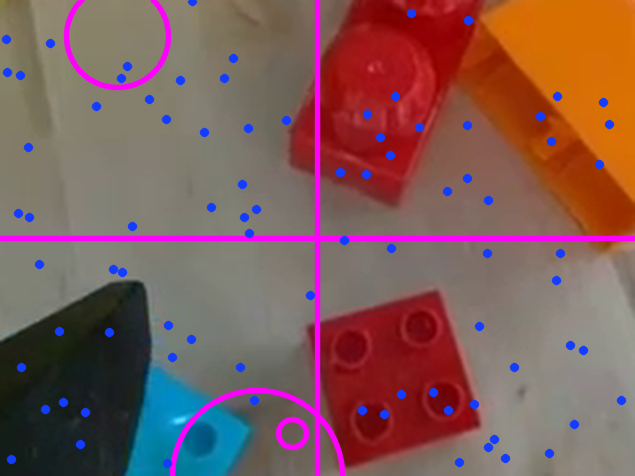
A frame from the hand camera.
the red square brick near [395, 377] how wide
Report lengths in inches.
It measures about 1.2 inches.
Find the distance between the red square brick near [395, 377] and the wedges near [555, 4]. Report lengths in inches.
Close to 3.8 inches.
